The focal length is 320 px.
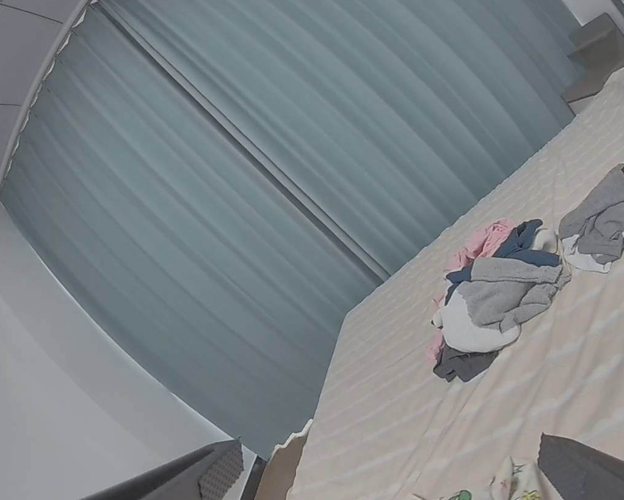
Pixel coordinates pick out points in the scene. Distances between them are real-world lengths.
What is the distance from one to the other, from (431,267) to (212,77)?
1.394 metres

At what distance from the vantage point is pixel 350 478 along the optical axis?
55.3 centimetres

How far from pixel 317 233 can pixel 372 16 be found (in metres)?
1.095

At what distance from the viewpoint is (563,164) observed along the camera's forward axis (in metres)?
0.790

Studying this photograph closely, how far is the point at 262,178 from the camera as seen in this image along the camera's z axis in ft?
5.253

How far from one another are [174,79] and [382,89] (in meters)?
1.062

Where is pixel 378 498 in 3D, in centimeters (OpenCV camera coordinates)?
(9.8, 43.5, 44.9)

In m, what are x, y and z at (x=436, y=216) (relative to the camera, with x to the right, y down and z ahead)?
(0.603, -0.175, 1.469)

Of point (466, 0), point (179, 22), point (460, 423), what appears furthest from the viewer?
point (179, 22)

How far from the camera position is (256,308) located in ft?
5.903

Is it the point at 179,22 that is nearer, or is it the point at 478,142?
the point at 478,142

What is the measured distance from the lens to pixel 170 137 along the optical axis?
5.382ft

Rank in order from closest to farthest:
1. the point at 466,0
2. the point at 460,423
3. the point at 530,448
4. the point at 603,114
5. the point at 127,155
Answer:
the point at 530,448
the point at 460,423
the point at 603,114
the point at 466,0
the point at 127,155

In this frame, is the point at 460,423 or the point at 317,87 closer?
the point at 460,423

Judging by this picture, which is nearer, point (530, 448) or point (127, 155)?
point (530, 448)

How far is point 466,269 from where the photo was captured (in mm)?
613

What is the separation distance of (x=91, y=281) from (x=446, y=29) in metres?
2.498

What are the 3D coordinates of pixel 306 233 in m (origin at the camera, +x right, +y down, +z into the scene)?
(-0.031, -0.081, 1.625)

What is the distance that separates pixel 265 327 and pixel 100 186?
1.310m

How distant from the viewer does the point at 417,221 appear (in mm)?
1496

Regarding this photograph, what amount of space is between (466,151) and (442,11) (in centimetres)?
70.6

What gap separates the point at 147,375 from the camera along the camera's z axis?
6.613 ft

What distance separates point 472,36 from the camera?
1239 millimetres
